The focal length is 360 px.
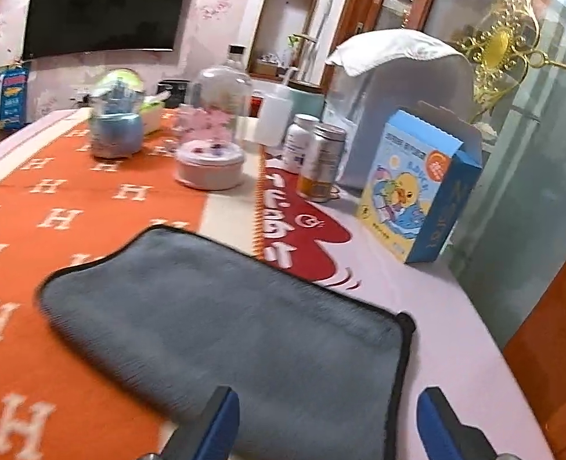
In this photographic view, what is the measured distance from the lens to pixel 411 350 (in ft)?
1.005

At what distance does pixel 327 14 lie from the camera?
5.772ft

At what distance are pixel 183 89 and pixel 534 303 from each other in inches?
76.44

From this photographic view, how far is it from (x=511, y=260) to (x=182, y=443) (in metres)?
0.582

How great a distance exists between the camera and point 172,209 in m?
0.447

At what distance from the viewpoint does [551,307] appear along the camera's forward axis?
296mm

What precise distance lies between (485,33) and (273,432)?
0.659 metres

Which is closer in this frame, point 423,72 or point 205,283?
point 205,283

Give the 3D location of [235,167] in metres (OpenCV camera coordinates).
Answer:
(-0.070, -0.093, 0.517)

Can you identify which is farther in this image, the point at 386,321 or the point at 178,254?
the point at 178,254

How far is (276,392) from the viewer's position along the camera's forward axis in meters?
0.225

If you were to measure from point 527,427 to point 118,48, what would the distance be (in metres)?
2.428

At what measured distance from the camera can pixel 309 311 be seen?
12.33 inches

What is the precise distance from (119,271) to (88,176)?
0.281 metres

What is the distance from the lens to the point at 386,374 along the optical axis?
260 mm

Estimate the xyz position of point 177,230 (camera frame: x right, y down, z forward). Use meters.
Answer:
(-0.117, -0.002, 0.385)

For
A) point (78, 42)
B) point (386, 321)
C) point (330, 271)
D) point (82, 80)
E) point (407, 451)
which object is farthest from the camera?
point (82, 80)

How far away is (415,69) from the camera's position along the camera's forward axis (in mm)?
483

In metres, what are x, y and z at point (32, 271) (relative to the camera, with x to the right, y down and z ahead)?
(-0.262, 0.028, 0.301)

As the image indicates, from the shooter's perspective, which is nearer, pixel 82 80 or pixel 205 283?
pixel 205 283

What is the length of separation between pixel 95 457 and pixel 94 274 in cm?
16.2

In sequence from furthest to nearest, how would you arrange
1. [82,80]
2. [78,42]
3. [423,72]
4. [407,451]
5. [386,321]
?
[82,80], [78,42], [423,72], [386,321], [407,451]

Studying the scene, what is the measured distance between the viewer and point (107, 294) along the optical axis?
268mm
